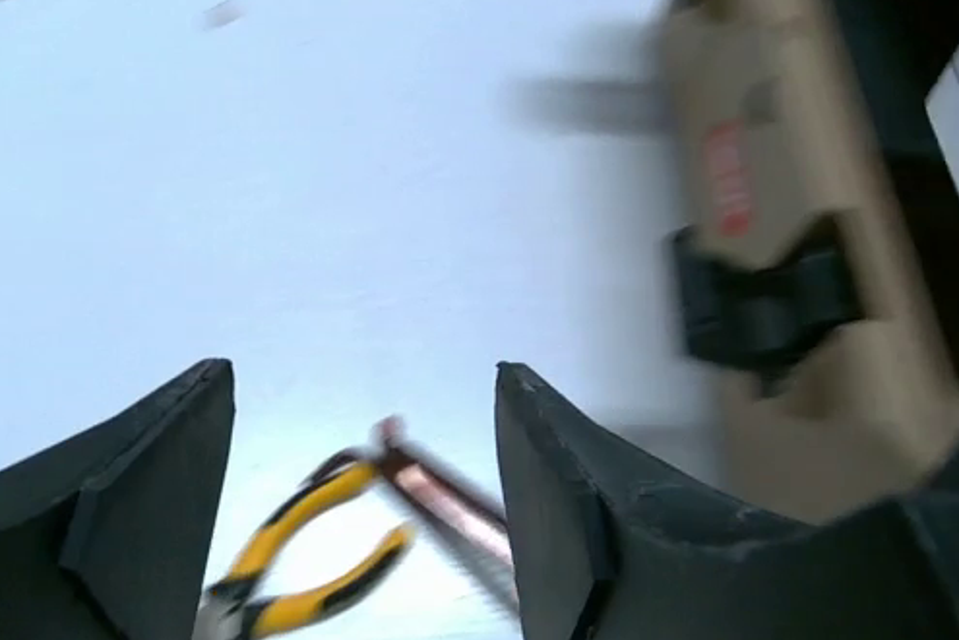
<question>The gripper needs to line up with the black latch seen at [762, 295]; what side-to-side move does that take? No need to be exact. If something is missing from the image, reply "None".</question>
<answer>16 centimeters right</answer>
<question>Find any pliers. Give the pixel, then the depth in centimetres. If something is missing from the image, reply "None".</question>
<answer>[293, 611], 36 centimeters</answer>
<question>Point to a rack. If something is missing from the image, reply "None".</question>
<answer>None</answer>
